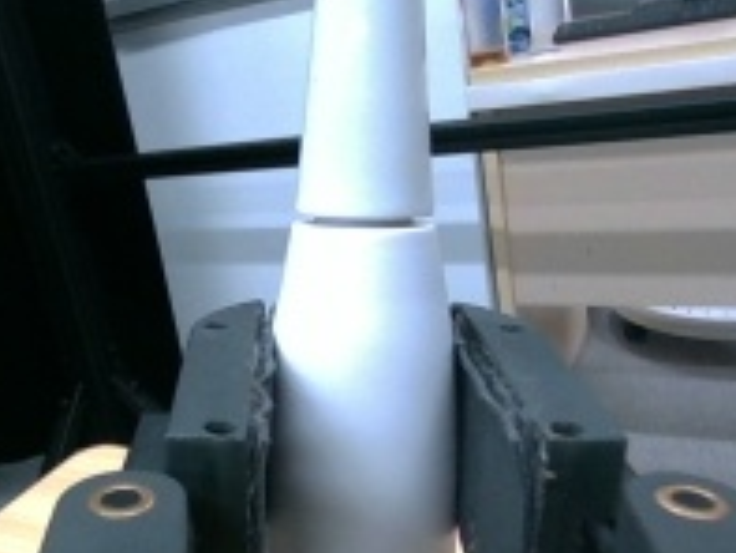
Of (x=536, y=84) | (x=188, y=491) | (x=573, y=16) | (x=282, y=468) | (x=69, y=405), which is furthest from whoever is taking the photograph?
(x=573, y=16)

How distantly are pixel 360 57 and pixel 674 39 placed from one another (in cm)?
125.6

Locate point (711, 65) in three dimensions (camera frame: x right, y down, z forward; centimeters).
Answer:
(43.1, -26.6, 108.9)

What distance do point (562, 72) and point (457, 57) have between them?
155mm

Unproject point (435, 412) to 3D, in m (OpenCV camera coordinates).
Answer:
(0.008, 0.016, 0.096)

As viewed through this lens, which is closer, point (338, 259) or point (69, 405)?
point (338, 259)

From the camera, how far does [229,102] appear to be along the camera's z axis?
1469 mm

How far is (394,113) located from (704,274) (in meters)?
1.29

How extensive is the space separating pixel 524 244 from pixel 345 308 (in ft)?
4.29

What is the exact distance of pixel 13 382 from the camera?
142.8cm

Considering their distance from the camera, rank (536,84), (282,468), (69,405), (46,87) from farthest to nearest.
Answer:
1. (69,405)
2. (46,87)
3. (536,84)
4. (282,468)

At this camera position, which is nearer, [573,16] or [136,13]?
[136,13]

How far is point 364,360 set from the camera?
0.301ft

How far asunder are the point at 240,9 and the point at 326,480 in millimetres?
1407

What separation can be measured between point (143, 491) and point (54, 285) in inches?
56.15

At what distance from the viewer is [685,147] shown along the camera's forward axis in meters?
1.22

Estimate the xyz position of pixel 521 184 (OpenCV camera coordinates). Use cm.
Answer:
(24.0, -14.5, 133.8)

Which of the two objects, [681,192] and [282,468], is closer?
[282,468]

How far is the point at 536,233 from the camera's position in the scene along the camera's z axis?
4.463 feet

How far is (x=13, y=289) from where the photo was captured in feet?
4.70

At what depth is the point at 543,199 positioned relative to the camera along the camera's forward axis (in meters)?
1.33

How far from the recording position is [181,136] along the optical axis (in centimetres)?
153.3

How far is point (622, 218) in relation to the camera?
1.30 meters
